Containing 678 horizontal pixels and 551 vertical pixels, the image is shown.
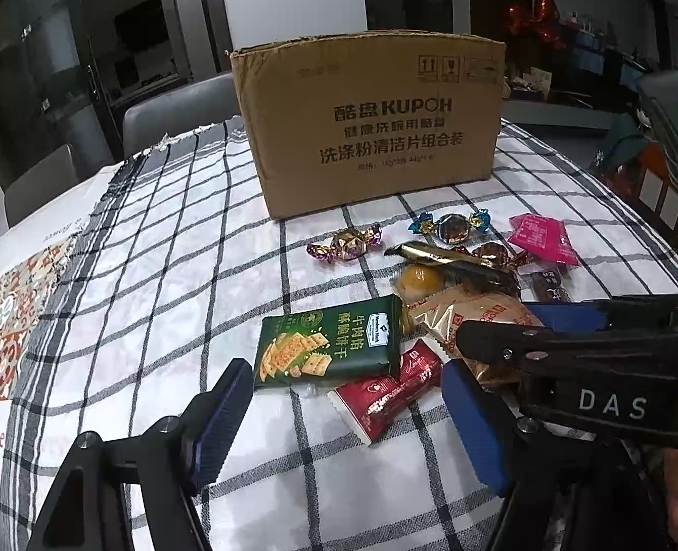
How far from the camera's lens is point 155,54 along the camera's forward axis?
2386 millimetres

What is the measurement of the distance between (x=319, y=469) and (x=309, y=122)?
0.751ft

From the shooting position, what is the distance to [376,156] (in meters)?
0.252

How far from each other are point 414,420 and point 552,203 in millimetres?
266

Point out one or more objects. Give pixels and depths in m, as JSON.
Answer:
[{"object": "green cracker pack", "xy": [330, 343], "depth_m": 0.160}, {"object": "cardboard box", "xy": [370, 120], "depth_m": 0.226}, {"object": "red packet", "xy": [391, 398], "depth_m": 0.140}, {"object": "grey chair", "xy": [178, 110], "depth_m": 0.588}]

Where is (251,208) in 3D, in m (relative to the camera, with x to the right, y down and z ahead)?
(-0.090, -0.068, 0.304)

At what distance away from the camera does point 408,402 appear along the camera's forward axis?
14.5cm

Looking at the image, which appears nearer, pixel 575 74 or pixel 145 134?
pixel 145 134

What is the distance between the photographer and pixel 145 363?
186mm

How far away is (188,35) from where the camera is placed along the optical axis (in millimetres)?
1030

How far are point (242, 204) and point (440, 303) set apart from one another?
9.18 inches

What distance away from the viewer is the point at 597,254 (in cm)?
20.8

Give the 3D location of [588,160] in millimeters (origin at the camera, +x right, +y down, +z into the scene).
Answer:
(2090, -986, 1858)

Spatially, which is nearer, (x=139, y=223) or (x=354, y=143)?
(x=354, y=143)

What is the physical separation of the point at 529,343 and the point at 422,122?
0.209 meters

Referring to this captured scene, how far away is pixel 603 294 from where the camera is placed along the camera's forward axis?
17.9 centimetres

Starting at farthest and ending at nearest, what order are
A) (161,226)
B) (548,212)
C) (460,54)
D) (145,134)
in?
1. (145,134)
2. (161,226)
3. (548,212)
4. (460,54)

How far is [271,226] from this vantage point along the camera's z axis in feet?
0.906
